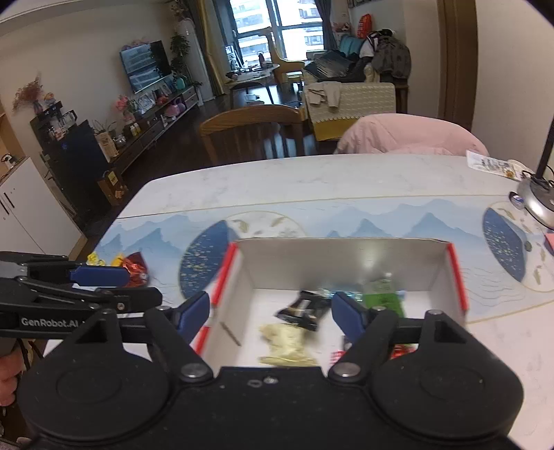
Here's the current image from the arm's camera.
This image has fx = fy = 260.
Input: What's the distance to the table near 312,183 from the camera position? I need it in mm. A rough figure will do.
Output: ~565 mm.
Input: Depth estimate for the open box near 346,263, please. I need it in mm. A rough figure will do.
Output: ~321 mm.
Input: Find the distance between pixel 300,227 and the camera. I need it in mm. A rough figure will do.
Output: ~477 mm.
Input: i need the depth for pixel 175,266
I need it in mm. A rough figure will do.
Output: ~472 mm.
